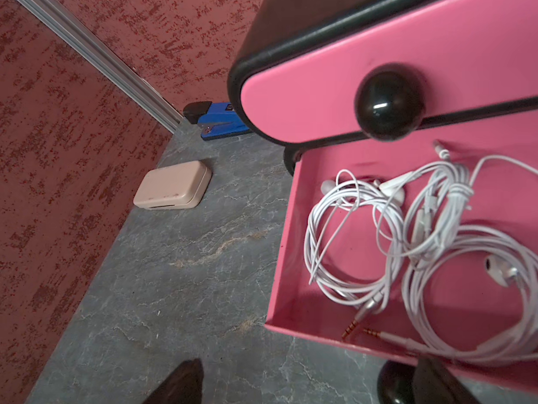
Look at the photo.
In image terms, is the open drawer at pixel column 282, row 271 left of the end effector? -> Yes
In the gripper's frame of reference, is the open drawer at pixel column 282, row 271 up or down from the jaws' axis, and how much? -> 3.3 centimetres down
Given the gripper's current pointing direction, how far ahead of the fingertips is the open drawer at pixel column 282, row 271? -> 9.5 centimetres
